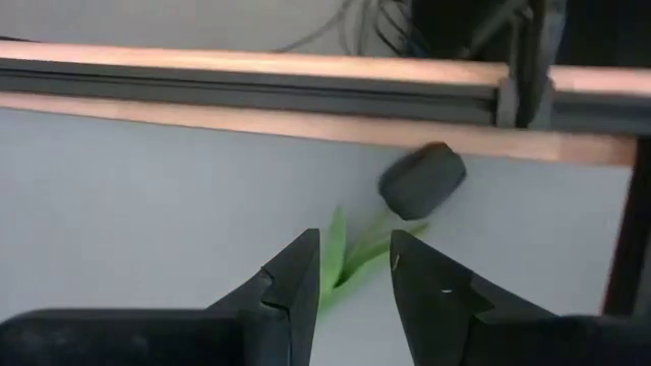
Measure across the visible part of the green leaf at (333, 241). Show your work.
Actual span ~ 4.9 cm
Edge pixels: (331, 290), (335, 210)
Apparent span = sqrt((335 - 331)**2 + (290 - 210)**2) = 80 px
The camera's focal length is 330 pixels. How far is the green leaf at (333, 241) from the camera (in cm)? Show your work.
Distance = focal length * actual span / apparent span = 330 * 4.9 / 80 = 20.2 cm
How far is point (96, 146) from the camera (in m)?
0.225
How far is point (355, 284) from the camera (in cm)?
20.2
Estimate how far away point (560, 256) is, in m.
0.185
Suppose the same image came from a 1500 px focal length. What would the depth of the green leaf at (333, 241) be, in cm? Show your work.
Distance = focal length * actual span / apparent span = 1500 * 4.9 / 80 = 91.9 cm
